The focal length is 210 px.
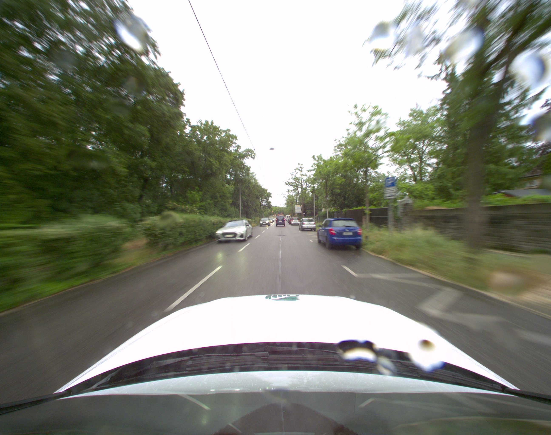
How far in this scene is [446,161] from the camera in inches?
816

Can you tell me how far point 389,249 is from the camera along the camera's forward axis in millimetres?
7762

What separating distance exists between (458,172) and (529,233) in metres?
16.2

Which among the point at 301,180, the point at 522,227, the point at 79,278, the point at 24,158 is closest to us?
the point at 79,278

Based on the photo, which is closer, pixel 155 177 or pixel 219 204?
pixel 155 177

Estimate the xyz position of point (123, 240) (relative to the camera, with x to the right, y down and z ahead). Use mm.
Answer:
(-4907, 738, 6478)

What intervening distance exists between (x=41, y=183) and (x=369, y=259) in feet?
54.5

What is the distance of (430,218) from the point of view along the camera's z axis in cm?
1130

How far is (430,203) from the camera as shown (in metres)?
12.4

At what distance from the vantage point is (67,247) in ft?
16.2

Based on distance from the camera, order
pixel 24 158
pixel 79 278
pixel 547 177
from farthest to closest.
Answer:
pixel 547 177 > pixel 24 158 > pixel 79 278

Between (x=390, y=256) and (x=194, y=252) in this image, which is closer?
(x=390, y=256)

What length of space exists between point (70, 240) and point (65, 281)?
0.96 meters

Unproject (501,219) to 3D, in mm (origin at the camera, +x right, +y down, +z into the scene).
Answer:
(8287, 115, 7679)

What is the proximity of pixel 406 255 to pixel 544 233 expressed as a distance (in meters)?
4.23

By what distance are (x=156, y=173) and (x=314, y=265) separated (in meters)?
23.7

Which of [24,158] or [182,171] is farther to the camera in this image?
[182,171]

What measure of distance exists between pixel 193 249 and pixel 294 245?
527cm

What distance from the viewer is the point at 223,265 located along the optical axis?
6.60 m

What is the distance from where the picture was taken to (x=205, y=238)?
14679 millimetres

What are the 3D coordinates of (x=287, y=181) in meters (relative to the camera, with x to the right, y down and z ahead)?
(1.94, -8.18, 49.32)

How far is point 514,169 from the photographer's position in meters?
18.6

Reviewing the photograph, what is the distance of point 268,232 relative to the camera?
20214 millimetres
